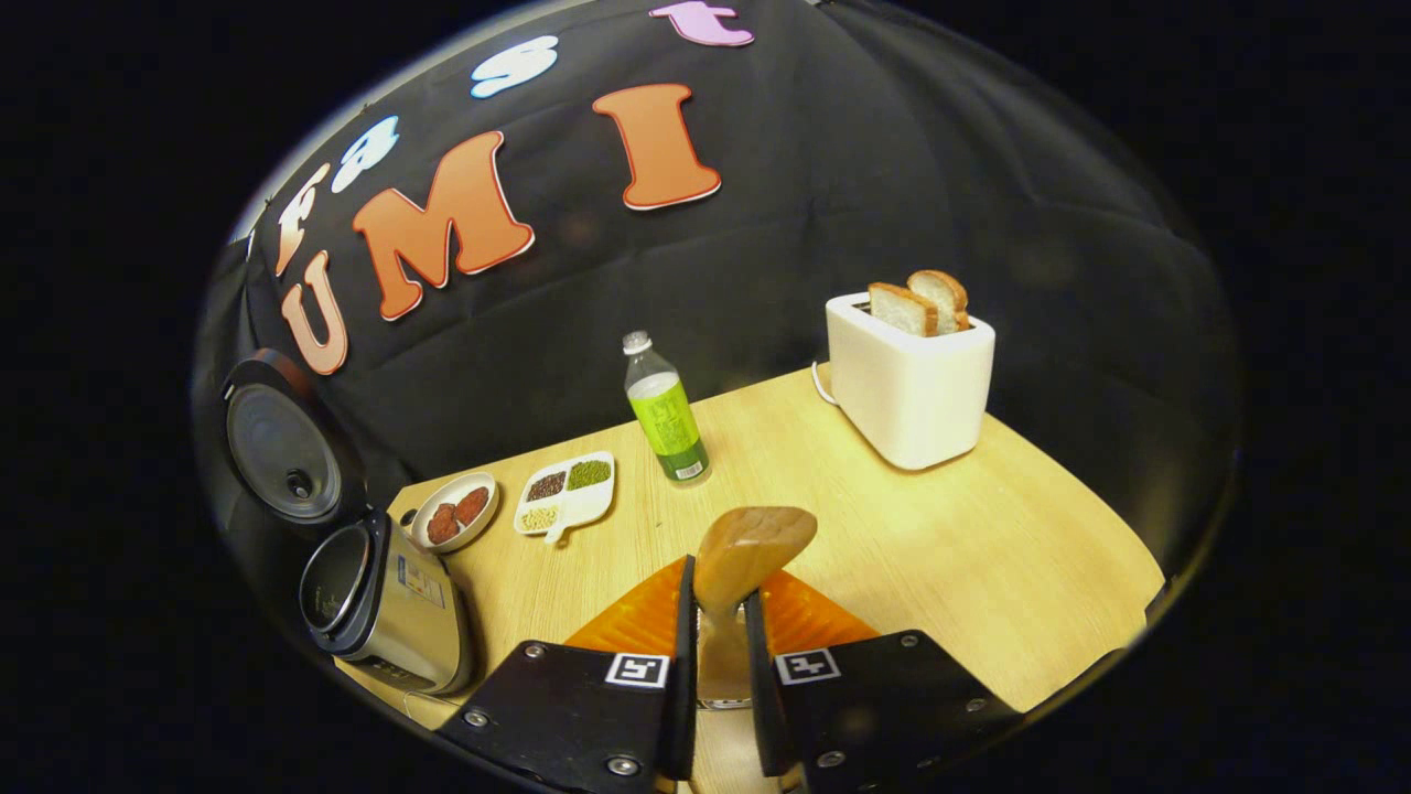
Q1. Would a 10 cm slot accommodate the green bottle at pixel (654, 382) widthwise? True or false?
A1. True

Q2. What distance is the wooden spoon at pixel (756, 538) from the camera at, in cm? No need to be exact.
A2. Maybe 9 cm.

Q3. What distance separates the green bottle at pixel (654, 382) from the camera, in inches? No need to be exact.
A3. Estimated at 14 in.

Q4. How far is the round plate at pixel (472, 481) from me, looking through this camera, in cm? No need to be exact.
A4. Roughly 53 cm from the viewpoint.

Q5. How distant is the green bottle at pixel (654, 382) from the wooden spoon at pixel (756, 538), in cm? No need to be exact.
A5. Approximately 28 cm.

